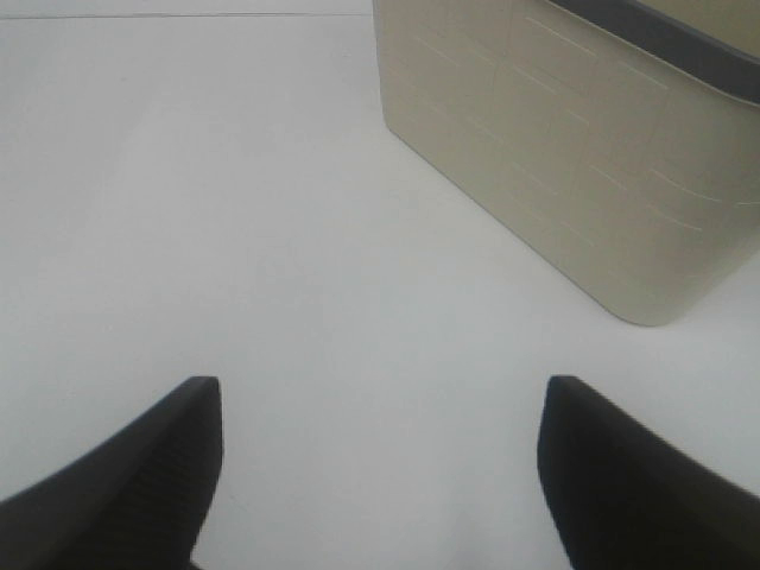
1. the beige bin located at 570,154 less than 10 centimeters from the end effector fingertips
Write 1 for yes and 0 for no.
0
